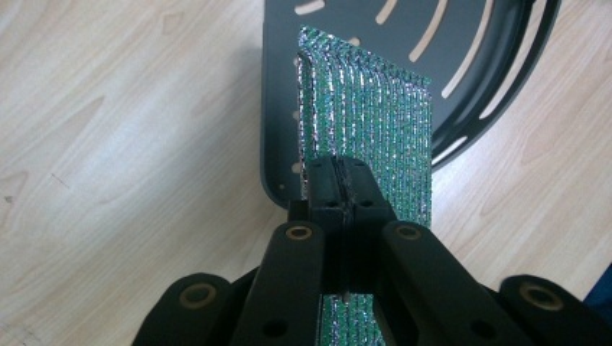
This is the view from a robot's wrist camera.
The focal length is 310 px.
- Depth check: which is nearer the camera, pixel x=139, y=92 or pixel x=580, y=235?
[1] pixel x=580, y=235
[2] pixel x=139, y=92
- 2
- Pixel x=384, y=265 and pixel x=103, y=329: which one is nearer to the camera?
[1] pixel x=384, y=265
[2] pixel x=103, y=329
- 1
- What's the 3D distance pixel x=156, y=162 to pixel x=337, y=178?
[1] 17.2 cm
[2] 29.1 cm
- 1
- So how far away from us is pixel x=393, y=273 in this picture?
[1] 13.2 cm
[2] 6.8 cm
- 2
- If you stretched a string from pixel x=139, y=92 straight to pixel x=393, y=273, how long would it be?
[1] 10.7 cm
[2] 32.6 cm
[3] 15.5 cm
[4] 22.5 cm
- 4
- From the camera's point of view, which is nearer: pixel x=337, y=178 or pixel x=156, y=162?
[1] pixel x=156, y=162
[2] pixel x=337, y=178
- 2
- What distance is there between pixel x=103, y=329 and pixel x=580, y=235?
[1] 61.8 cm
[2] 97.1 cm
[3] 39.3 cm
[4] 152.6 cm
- 3
